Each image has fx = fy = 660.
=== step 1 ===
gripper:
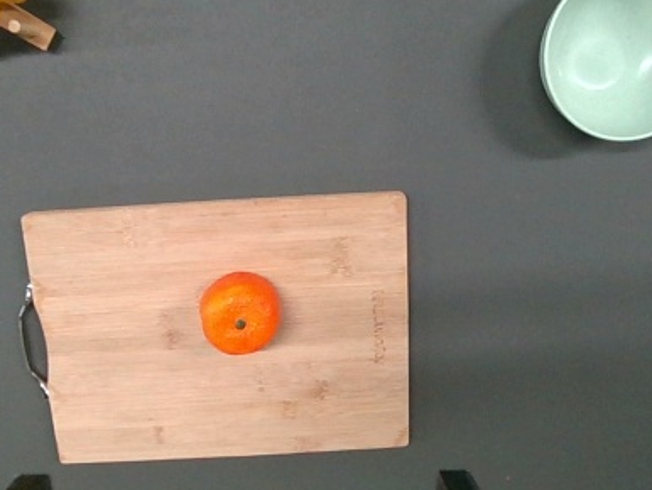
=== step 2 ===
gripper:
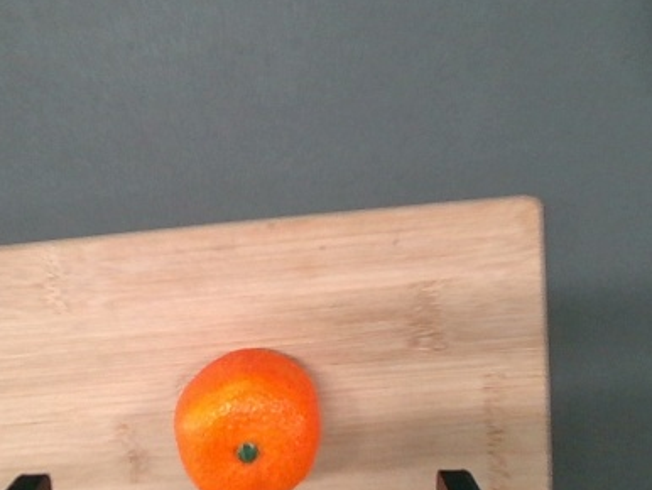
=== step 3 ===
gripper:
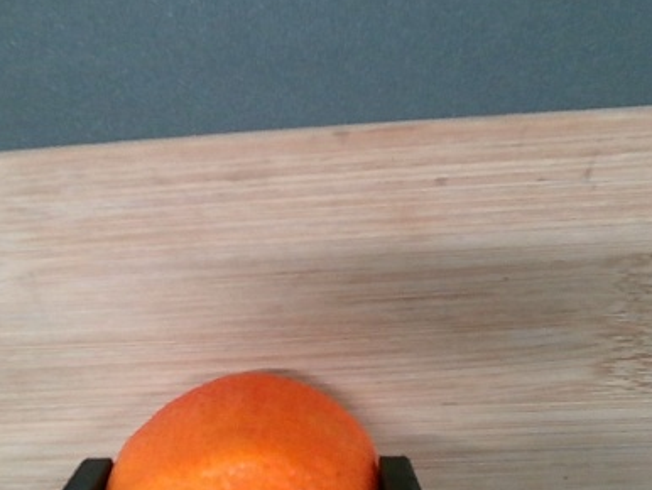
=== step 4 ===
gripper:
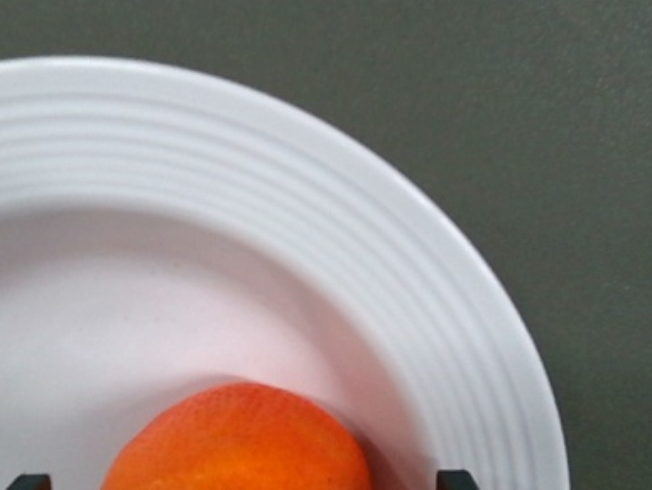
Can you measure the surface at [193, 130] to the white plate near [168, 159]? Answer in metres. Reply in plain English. ~0.009 m
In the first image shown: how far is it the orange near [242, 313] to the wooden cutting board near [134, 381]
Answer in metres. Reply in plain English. 0.142 m
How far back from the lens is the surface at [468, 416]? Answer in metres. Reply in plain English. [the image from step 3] About 0.174 m.
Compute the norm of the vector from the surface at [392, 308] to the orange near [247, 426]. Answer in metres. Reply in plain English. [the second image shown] ~0.093 m
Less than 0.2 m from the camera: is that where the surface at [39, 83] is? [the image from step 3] yes
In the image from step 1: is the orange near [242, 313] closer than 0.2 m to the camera no
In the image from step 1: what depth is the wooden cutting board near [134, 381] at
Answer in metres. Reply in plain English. Somewhere near 0.582 m.
